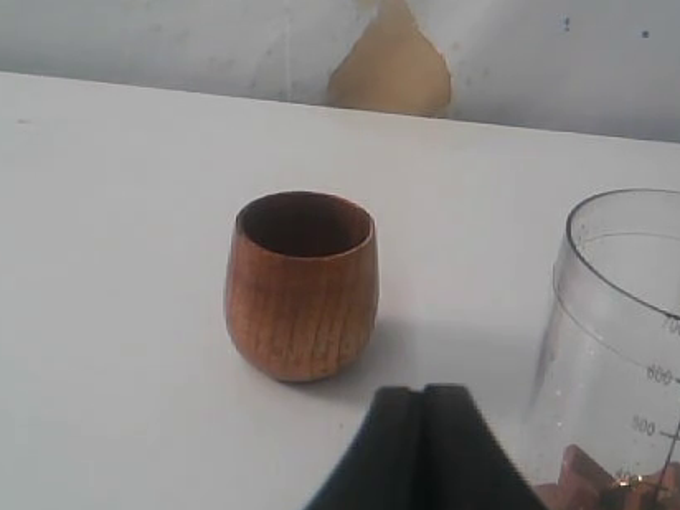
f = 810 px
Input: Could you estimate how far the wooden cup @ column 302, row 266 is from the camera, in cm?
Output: Estimated at 34.2 cm.
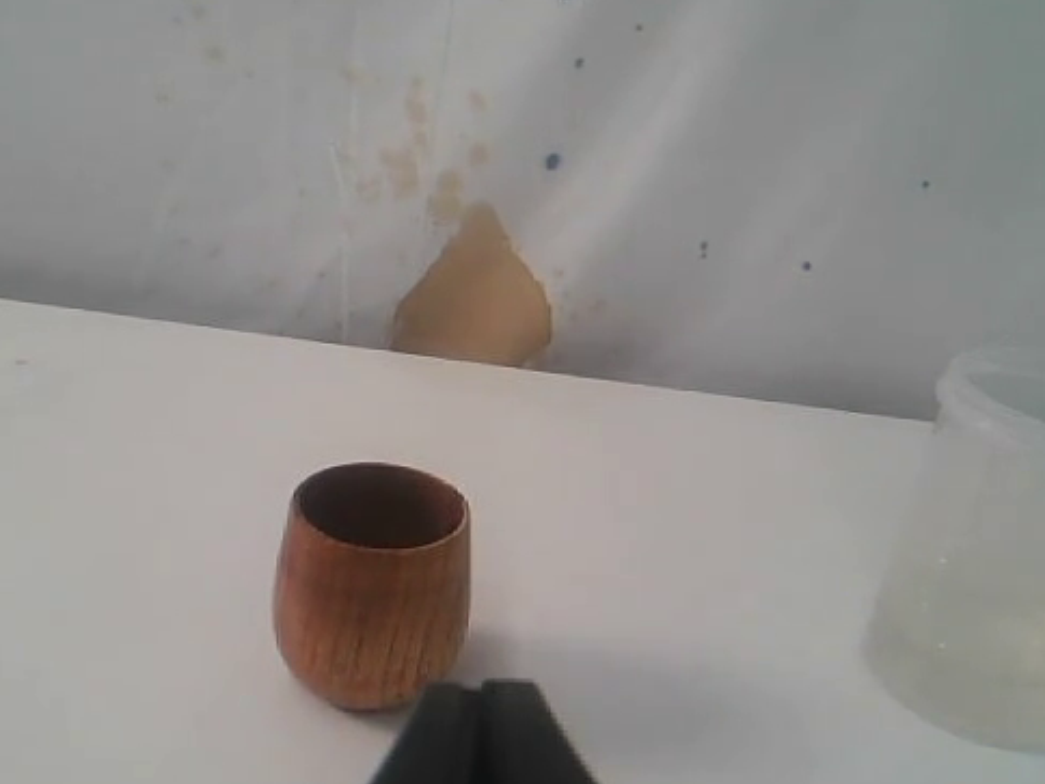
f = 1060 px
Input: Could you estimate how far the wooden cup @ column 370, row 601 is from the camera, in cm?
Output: Estimated at 34.8 cm.
